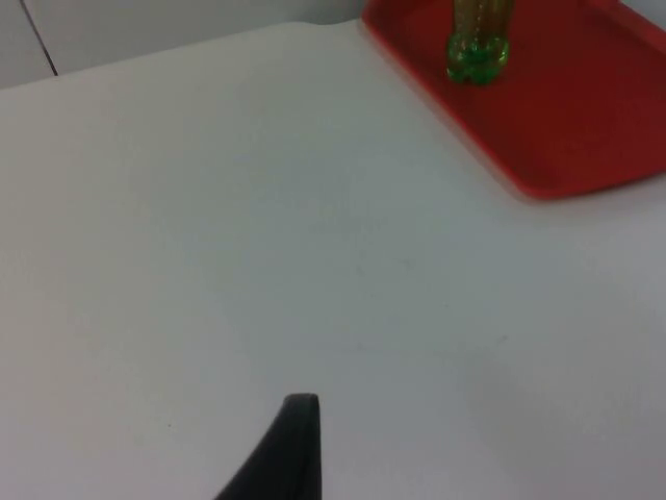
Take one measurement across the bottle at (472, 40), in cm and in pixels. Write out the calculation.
Actual span ≈ 5.6 cm
Edge pixels: (449, 38), (508, 43)
Span in pixels = √((508 - 449)² + (43 - 38)²) = 59 px
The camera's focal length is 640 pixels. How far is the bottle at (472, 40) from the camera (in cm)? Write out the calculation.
Distance = focal length × actual span / span in pixels = 640 × 5.6 / 59 = 60.7 cm
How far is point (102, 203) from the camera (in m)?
0.569
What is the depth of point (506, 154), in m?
0.574
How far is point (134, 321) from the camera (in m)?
0.484
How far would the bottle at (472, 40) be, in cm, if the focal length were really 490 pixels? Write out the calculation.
Distance = focal length × actual span / span in pixels = 490 × 5.6 / 59 = 46.5 cm
